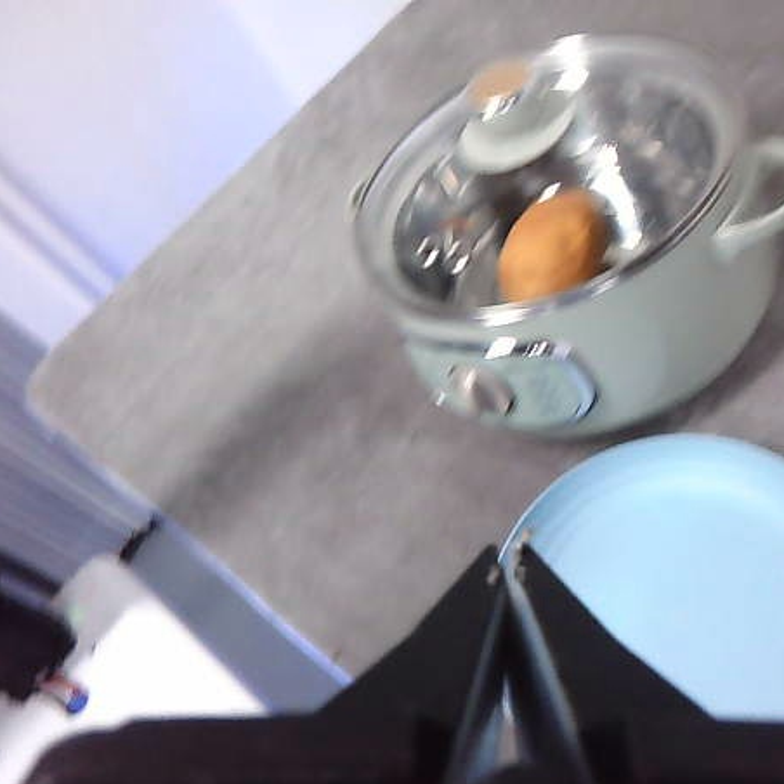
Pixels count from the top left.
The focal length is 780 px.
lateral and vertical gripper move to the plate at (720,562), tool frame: Right by 11.5 cm, down by 15.6 cm
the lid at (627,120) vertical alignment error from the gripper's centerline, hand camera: Up by 6.6 cm
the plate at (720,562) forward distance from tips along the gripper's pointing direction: 24.9 cm
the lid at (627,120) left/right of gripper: Right
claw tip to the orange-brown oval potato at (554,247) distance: 35.9 cm
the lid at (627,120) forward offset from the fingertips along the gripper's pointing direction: 43.1 cm
